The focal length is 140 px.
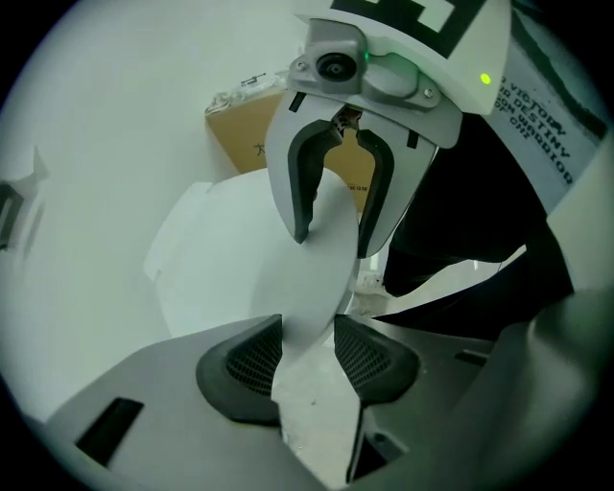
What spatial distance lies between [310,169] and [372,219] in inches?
2.78

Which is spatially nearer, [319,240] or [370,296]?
[319,240]

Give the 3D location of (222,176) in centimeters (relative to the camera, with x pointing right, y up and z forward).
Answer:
(-49.4, 38.8, 71.4)

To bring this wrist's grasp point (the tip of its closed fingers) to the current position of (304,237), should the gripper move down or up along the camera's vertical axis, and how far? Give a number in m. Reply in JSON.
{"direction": "up", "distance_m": 0.060}

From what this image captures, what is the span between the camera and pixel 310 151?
115 mm

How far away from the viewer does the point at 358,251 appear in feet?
0.406

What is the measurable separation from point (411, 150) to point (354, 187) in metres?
0.675

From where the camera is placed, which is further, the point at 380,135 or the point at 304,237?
the point at 304,237

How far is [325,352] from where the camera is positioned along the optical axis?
572mm

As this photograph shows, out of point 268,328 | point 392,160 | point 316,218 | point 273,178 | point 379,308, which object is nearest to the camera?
point 268,328

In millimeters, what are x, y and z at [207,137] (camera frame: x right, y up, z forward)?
(-517, 550, 553)

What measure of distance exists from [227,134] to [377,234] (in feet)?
2.775

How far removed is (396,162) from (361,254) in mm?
81

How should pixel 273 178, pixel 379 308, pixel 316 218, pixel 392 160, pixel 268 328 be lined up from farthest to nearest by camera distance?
pixel 379 308 > pixel 316 218 > pixel 273 178 > pixel 392 160 > pixel 268 328

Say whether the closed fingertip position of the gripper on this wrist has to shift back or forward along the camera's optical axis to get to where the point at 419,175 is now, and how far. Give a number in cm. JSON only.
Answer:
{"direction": "back", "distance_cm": 2.0}

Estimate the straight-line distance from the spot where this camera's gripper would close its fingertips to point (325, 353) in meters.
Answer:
0.646

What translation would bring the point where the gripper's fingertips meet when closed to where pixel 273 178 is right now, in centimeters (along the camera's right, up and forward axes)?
(-3.8, 11.0, 0.7)

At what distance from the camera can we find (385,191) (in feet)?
0.339

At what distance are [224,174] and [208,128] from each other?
0.268 metres

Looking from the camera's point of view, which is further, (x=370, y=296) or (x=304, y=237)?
(x=370, y=296)

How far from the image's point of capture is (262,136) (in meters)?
0.550

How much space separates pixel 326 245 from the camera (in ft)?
0.413

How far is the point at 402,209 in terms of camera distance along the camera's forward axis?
105 millimetres

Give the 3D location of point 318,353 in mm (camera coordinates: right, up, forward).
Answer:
(48, -501, 574)

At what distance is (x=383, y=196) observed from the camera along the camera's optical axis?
105 millimetres

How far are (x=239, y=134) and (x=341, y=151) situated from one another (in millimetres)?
488

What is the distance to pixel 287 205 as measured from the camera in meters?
0.123
